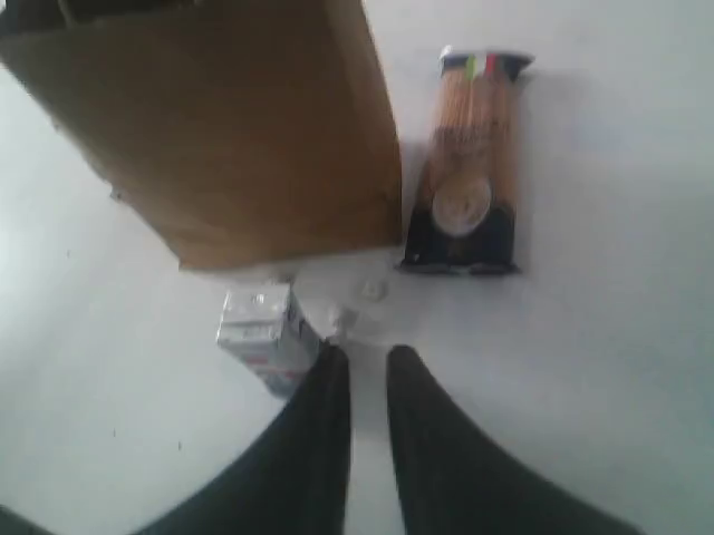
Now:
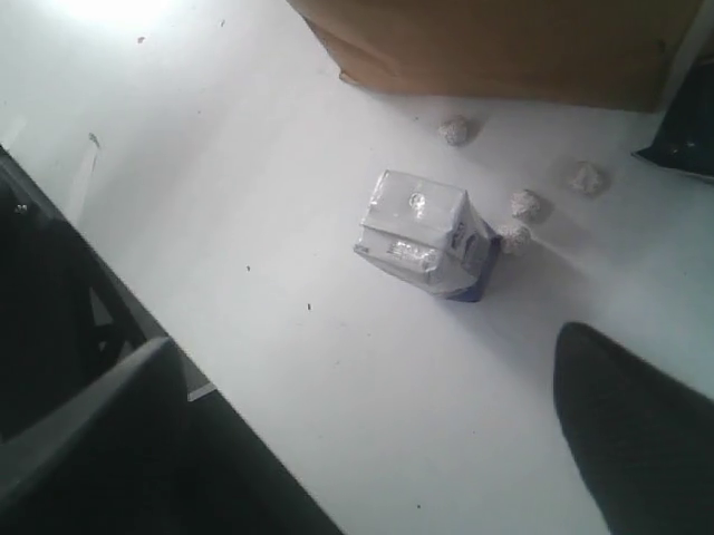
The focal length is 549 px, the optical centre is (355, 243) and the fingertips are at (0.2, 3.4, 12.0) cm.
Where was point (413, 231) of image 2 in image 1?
[259, 316]
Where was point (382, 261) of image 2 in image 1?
[239, 346]
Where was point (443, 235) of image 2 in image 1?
[281, 313]
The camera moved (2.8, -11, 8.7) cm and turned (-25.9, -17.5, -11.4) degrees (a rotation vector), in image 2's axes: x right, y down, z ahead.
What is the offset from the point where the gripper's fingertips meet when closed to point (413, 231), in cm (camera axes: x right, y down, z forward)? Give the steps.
Match in image 1: (259, 316)
Lens distortion: small
With the camera's turn undone = (259, 316) rotated by (25.9, 17.5, 11.4) degrees = (442, 57)
Disparity in y = 57 - 231 = -174 px
Pixels from centre = 57 - 243 = -186 px
Depth = (focal length * move down - pixels from centre * move ahead) / disparity = (549 * (-11) - (-186) * 8.7) / (-174) = (-6039 - (-1618.2)) / (-174) = -4420.8 / (-174) = 25.4 cm
Right of the camera = (x - centre x) * depth / focal length = (413 - 355) * 25.4 / 549 = 2.7 cm
Down from the camera = (y - centre y) * depth / focal length = (231 - 243) * 25.4 / 549 = -0.6 cm
Offset = (right, down, depth) - fingertips = (2.7, -0.6, 25.4) - (0.2, 3.4, 12.0) = (2.5, -4.0, 13.4) cm
If I closed now, would that point be between the fingertips? no
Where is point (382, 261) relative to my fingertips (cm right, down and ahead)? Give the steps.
Match in image 1: (239, 346)
Lens distortion: small
With the camera's turn undone = (239, 346) rotated by (25.9, 17.5, 11.4) degrees = (417, 85)
Disparity in y = 85 - 261 = -176 px
Pixels from centre = 85 - 243 = -158 px
Depth = (focal length * move down - pixels from centre * move ahead) / disparity = (549 * (-11) - (-158) * 8.7) / (-176) = (-6039 - (-1374.6)) / (-176) = -4664.4 / (-176) = 26.5 cm
Right of the camera = (x - centre x) * depth / focal length = (382 - 355) * 26.5 / 549 = 1.3 cm
Down from the camera = (y - centre y) * depth / focal length = (261 - 243) * 26.5 / 549 = 0.9 cm
Offset = (right, down, depth) - fingertips = (1.3, 0.9, 26.5) - (0.2, 3.4, 12.0) = (1.1, -2.5, 14.5) cm
If I closed now, would that point be between the fingertips? no
